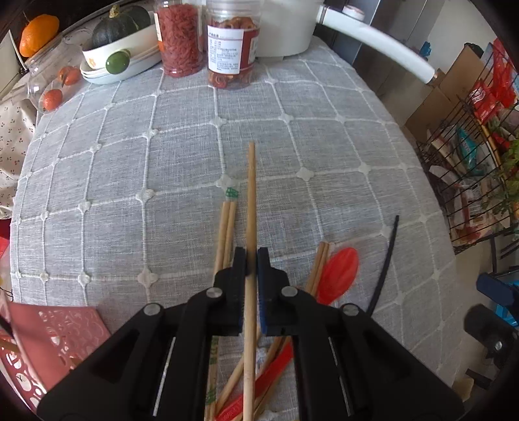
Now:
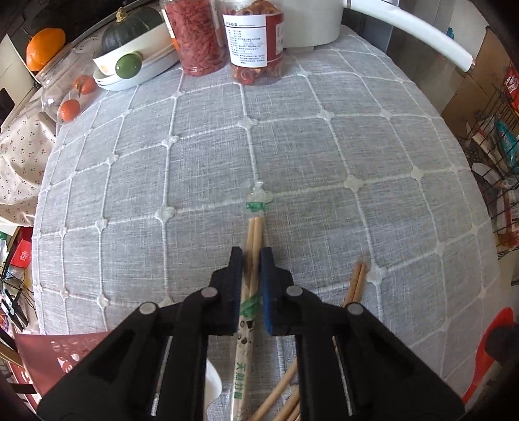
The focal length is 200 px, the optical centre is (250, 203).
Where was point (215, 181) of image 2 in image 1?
[189, 169]
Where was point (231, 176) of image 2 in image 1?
[202, 165]
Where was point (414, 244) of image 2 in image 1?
[360, 225]
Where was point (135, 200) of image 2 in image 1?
[117, 185]
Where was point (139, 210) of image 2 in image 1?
[121, 193]
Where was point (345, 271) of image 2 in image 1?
[298, 244]
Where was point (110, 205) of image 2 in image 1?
[93, 189]
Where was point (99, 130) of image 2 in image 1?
[82, 120]
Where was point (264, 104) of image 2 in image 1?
[234, 106]
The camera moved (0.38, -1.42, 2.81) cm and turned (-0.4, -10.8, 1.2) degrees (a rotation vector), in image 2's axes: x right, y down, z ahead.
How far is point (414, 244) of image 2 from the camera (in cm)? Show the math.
Match in image 1: (360, 225)
Lens distortion: too large to triangulate
Depth by eye ~ 11.3 cm
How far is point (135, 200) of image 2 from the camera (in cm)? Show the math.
Match in image 1: (117, 185)
Lens distortion: too large to triangulate
Depth by eye ~ 14.9 cm
